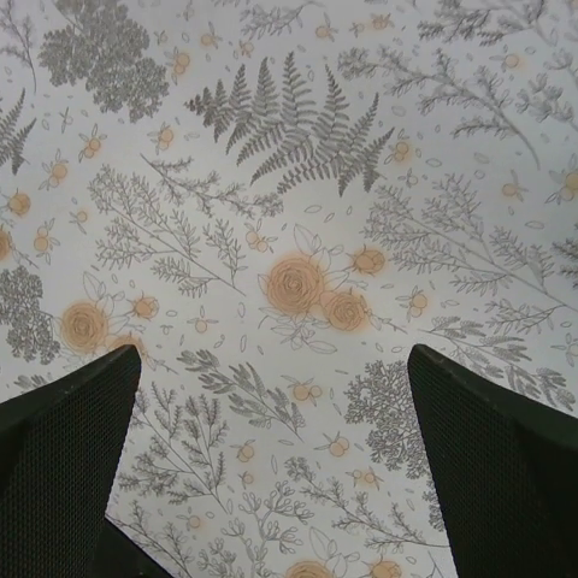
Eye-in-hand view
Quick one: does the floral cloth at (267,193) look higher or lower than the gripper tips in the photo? Higher.
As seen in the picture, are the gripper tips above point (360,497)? Yes.
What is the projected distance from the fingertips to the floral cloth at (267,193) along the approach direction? Approx. 20.2 centimeters.
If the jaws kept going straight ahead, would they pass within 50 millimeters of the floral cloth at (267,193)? no
